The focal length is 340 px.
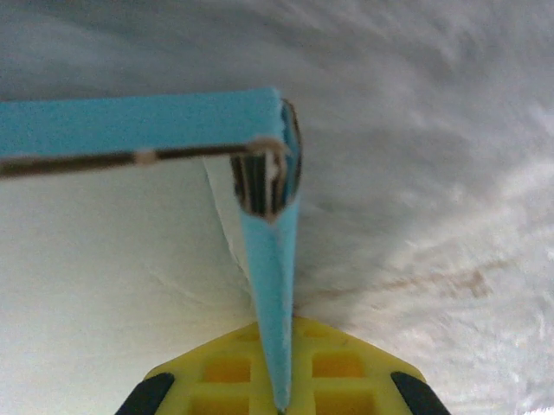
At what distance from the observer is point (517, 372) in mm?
128

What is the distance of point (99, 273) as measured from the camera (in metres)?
0.075

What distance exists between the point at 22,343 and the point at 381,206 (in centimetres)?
9.5

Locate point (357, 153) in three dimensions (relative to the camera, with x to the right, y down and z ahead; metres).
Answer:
(0.015, -0.010, 0.065)

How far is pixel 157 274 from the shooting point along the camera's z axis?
77 millimetres

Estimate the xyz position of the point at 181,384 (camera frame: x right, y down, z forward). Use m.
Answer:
(-0.018, 0.032, 0.061)

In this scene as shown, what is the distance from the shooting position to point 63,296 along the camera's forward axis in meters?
0.077

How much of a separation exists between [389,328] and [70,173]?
3.60 inches

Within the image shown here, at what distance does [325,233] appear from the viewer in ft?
0.248

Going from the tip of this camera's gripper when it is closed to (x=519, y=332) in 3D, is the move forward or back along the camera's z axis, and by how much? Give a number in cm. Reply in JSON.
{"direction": "forward", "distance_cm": 1.8}

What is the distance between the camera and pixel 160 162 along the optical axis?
61 mm

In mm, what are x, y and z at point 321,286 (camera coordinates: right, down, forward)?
(11, 20, 86)

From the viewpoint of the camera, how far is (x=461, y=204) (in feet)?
0.247

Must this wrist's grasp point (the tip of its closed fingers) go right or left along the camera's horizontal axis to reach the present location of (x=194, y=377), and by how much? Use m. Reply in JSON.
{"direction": "left", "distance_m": 0.017}

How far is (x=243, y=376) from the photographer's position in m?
0.072

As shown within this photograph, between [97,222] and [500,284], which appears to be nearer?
[97,222]

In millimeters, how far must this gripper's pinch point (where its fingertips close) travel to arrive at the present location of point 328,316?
14

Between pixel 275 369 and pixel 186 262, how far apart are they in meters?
0.030

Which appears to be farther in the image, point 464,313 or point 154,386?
point 464,313

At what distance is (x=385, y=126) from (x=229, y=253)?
4.2cm

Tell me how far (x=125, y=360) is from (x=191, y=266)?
42 millimetres

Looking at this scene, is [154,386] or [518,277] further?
[518,277]

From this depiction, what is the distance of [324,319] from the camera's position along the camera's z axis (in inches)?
3.70

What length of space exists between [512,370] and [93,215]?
15.2 centimetres

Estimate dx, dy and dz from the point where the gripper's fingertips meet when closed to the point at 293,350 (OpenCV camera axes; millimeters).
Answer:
(2, -5, -20)
